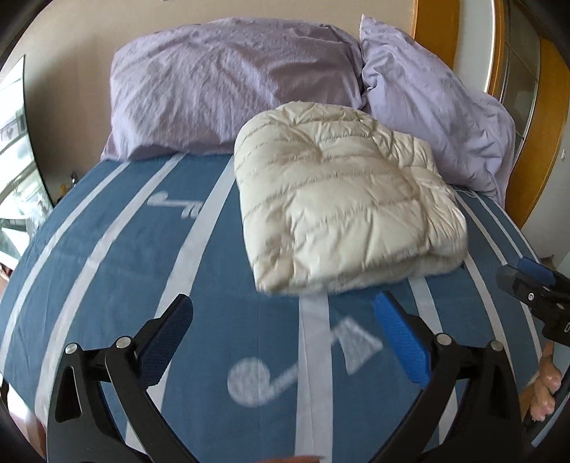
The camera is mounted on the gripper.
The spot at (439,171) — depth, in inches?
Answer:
approx. 16.6 inches
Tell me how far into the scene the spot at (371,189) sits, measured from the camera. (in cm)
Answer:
approx. 20.0 centimetres
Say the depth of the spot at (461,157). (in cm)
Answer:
approx. 39.6 centimetres
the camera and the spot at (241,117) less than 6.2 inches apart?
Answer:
no
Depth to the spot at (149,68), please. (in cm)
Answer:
approx. 29.4 centimetres
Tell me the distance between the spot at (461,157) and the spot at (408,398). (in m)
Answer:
approx. 0.546 metres
